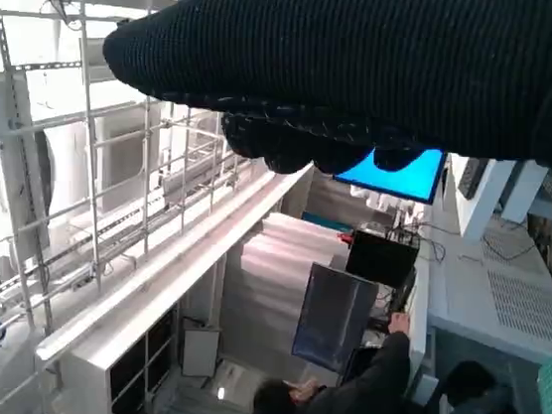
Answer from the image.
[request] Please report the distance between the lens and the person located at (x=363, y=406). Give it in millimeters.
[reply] 1201mm
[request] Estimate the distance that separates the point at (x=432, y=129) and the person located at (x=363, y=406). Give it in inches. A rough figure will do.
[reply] 52in
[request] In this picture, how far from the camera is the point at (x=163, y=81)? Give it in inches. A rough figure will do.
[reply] 3in
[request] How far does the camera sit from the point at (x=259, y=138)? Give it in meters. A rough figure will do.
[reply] 0.11m
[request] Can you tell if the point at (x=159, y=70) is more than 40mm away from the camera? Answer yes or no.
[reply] yes
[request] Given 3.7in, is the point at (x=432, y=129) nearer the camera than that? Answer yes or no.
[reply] yes
